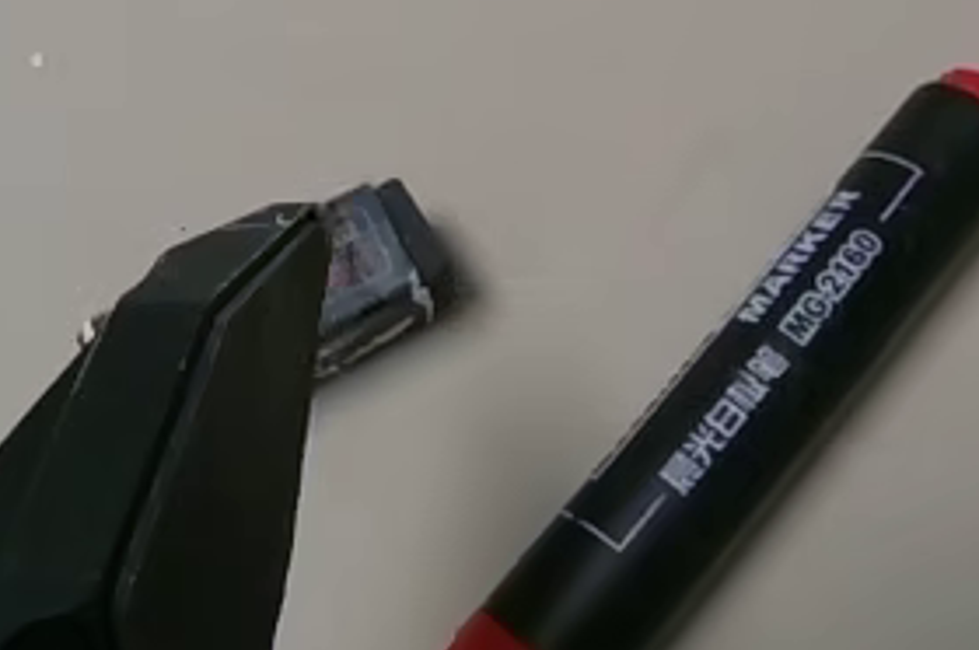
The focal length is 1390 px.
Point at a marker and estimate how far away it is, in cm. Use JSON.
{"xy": [575, 620], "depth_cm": 14.6}
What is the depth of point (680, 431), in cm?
15.6
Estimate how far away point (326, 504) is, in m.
0.161
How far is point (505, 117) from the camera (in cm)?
18.2
